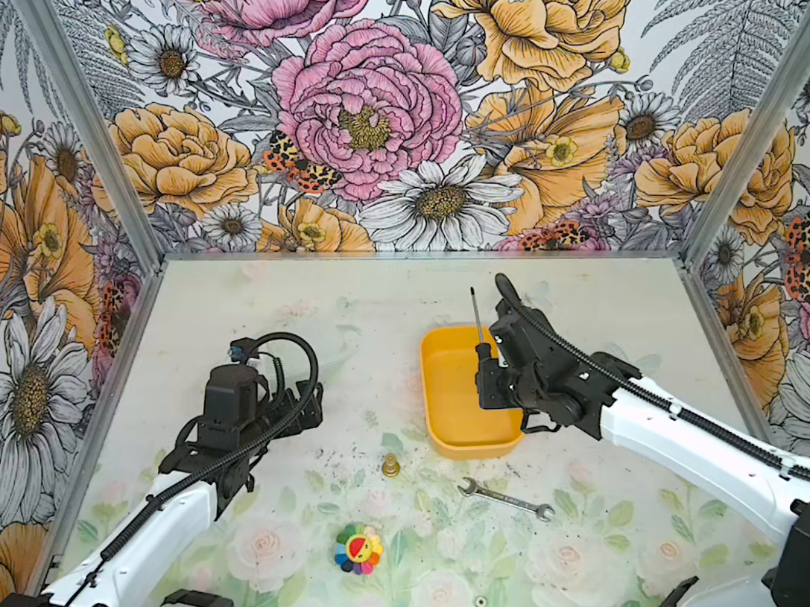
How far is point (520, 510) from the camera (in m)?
0.885
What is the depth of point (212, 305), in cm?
115.6
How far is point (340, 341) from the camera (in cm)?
109.3
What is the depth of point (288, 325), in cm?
111.9
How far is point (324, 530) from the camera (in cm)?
86.4
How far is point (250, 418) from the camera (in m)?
0.689
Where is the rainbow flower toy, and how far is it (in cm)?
(360, 547), 83.4 cm
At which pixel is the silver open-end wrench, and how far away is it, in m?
(472, 488), 0.903 m
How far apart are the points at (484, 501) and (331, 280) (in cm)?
55.4
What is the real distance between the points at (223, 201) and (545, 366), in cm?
80.8
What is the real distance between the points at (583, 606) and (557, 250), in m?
0.746
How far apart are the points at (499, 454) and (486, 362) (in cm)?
26.3
